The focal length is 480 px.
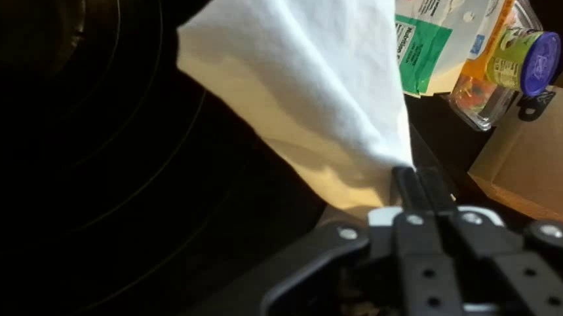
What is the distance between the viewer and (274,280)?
10.4 centimetres

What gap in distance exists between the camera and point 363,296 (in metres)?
0.124

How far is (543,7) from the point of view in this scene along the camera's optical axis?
4.098 ft

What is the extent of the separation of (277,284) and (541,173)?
747 millimetres

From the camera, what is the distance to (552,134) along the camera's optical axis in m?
0.738

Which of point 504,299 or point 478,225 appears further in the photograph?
point 478,225

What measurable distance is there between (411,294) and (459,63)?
0.322 meters

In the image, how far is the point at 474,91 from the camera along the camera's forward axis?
637 millimetres

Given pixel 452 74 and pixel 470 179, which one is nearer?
pixel 452 74

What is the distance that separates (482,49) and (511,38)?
8.78 inches

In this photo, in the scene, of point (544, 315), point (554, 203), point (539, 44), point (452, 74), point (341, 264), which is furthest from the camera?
point (554, 203)

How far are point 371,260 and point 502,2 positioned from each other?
1.160 feet

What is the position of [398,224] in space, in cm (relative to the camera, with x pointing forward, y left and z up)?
(12.5, -3.1, -1.8)

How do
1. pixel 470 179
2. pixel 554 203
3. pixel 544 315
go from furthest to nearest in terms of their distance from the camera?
pixel 470 179 → pixel 554 203 → pixel 544 315

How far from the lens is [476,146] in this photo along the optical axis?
797mm

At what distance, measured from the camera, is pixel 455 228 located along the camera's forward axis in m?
0.123

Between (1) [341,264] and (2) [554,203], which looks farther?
(2) [554,203]

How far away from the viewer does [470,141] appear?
0.779 meters

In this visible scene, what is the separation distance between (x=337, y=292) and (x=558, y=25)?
1.493m

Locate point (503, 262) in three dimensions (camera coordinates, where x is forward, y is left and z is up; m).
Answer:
(0.098, -0.047, -0.022)

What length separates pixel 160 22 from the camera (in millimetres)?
343

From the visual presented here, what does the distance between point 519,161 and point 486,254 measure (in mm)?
740

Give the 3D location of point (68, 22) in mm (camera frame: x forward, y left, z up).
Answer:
(390, 164, 106)
